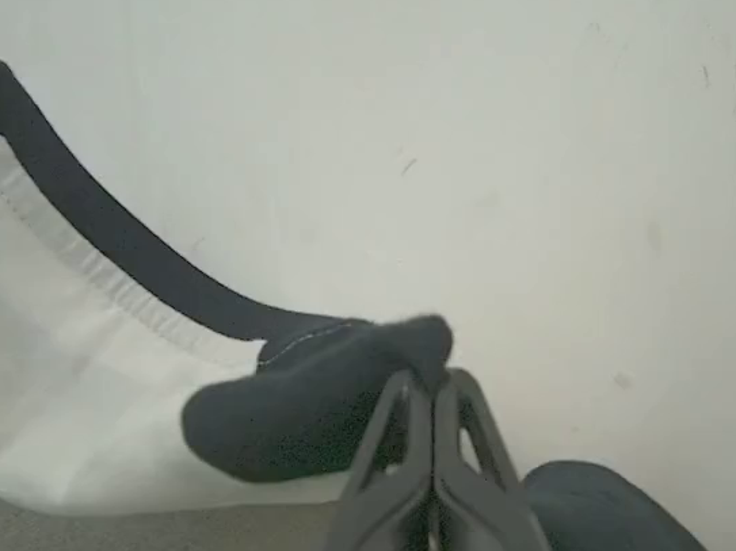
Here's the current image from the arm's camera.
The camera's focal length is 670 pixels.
camera depth of point (381, 129): 0.382 m
camera depth of point (377, 48): 0.362 m
camera depth of point (727, 421): 0.321 m
camera depth of point (712, 156): 0.276 m
camera depth of point (575, 138): 0.311 m
